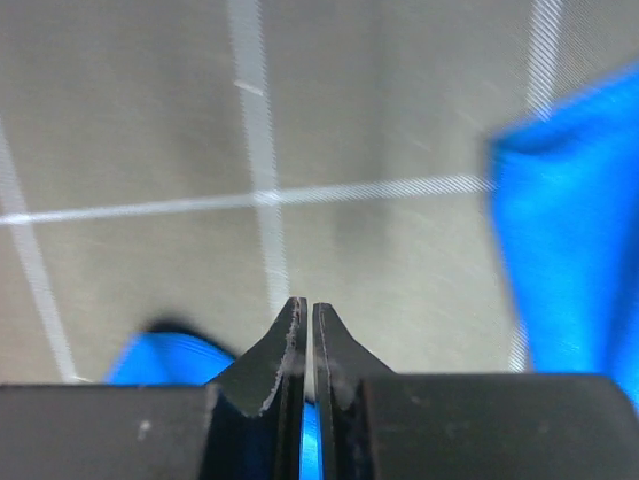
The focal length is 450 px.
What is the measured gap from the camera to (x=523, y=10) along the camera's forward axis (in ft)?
0.519

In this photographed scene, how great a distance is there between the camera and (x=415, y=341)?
0.200 metres

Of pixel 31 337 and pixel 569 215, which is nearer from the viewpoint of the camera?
pixel 569 215

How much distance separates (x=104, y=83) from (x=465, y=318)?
0.173 m

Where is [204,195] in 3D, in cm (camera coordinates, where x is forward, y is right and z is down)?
(18.1, -4.6, -1.8)

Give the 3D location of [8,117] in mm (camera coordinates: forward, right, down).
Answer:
(173, -120, -47)

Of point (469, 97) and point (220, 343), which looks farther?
point (220, 343)

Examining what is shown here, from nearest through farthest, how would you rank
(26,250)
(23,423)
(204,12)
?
(23,423) < (204,12) < (26,250)

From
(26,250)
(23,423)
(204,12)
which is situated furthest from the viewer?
(26,250)

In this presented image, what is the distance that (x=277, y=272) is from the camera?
191mm

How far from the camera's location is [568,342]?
192mm

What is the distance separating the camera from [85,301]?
0.197 m

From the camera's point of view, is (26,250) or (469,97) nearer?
(469,97)

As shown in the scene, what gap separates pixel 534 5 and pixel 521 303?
11.4 centimetres

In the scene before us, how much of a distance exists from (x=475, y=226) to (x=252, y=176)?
92 millimetres

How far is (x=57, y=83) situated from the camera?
0.554 feet

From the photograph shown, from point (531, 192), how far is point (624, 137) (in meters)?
0.039

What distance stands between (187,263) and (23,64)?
0.312 ft

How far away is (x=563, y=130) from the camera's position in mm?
170

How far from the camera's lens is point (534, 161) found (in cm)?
17.3

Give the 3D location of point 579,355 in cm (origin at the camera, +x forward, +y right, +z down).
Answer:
(19.3, 11.4, 5.0)

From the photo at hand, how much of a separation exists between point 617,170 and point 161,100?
17.6cm

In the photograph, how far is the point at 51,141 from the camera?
0.176 metres
